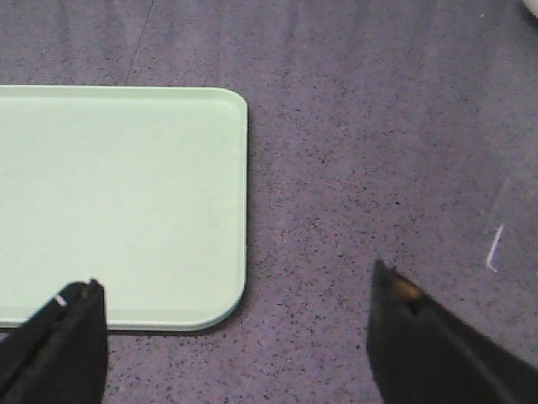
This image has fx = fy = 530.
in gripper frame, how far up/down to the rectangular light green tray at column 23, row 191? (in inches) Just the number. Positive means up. -3.4
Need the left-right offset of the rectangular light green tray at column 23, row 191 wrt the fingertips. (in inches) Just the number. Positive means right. -6.2
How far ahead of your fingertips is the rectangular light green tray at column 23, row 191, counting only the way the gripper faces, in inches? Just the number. 10.9
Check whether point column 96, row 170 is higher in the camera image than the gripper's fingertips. yes
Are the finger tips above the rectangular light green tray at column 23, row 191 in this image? no
